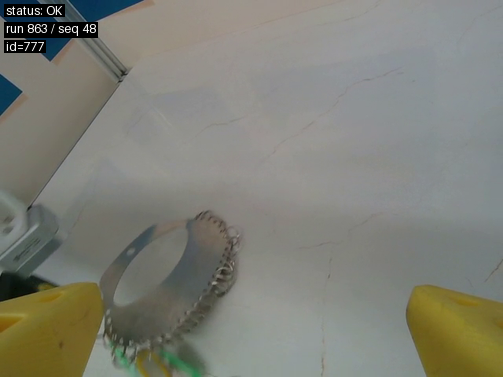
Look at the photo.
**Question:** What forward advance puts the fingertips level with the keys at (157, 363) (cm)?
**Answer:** 12.4

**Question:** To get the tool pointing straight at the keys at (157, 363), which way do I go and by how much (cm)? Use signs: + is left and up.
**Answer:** 9.5, -22.0

